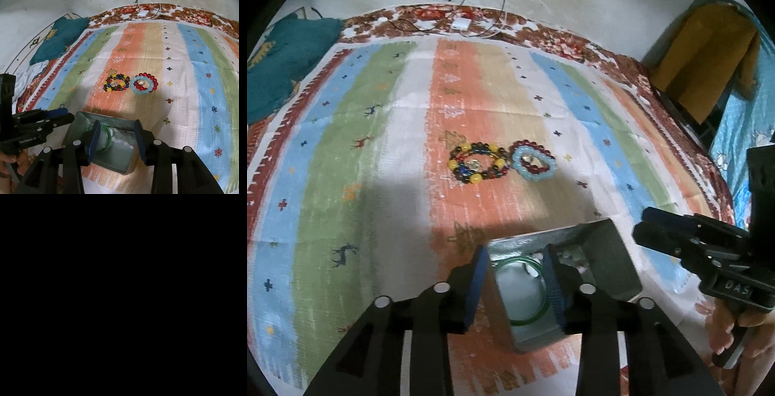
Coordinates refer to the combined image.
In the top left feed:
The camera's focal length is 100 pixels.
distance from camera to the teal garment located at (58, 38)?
61.7 cm
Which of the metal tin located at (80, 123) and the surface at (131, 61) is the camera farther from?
The surface at (131, 61)
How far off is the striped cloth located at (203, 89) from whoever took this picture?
22.0 cm
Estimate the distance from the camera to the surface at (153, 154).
6.9 cm
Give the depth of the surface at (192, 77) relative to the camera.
25.0 cm
